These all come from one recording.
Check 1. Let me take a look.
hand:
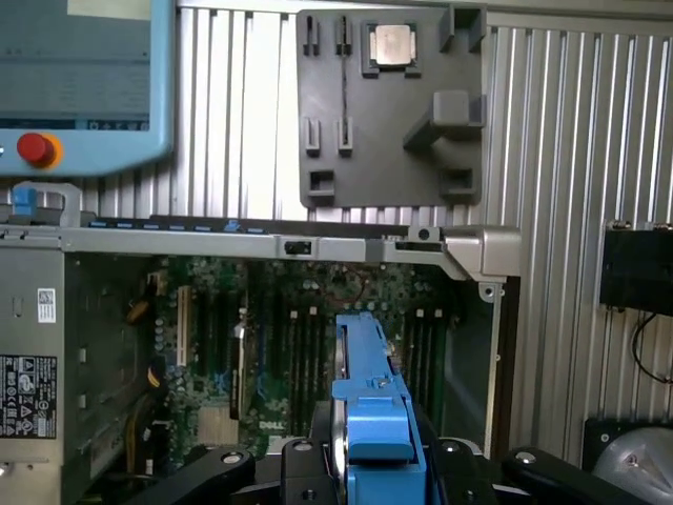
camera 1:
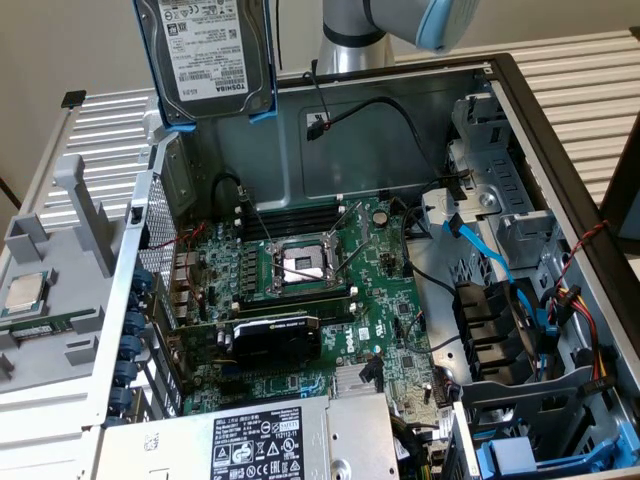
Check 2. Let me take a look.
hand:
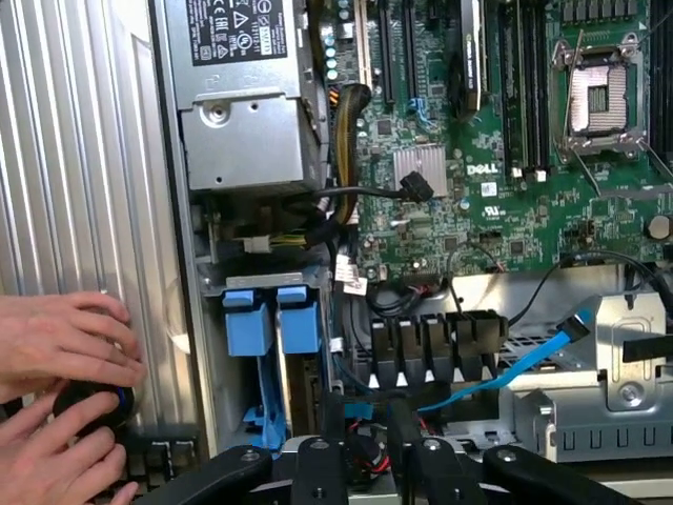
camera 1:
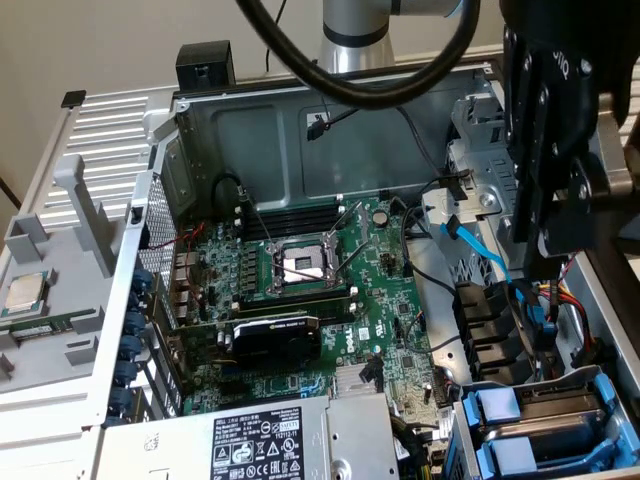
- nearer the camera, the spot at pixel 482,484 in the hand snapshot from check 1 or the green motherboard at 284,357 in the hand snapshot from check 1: The spot at pixel 482,484 in the hand snapshot from check 1.
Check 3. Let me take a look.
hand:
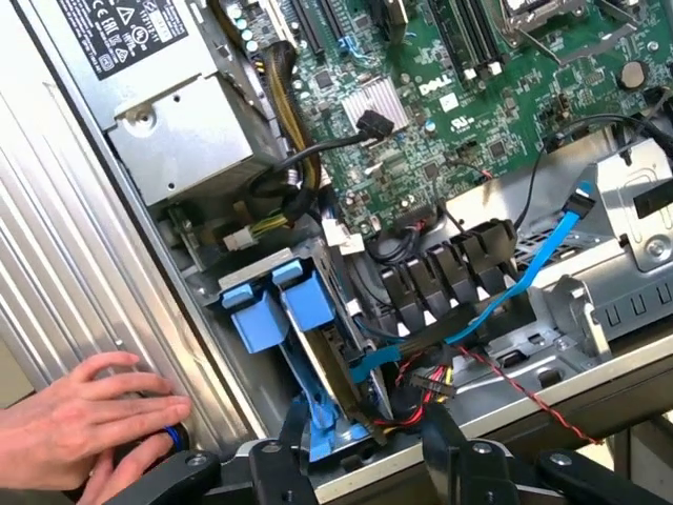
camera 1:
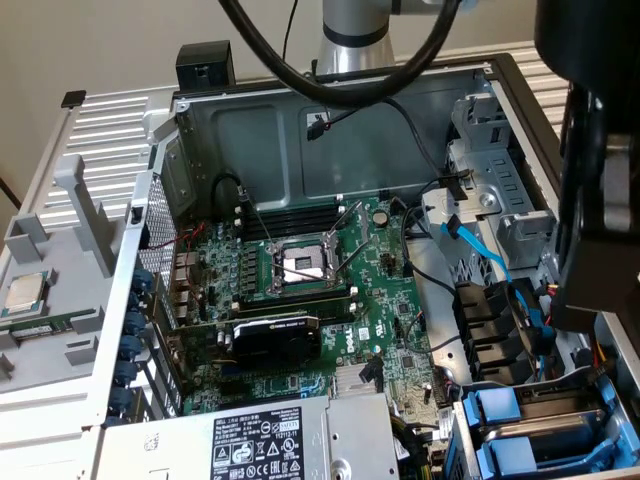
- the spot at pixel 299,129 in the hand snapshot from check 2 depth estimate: 22.1 cm.
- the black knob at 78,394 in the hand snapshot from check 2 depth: 37.5 cm.
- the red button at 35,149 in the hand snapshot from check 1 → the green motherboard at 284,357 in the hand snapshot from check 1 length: 32.7 cm.
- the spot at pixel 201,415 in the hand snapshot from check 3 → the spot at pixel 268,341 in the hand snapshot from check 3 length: 23.5 cm.
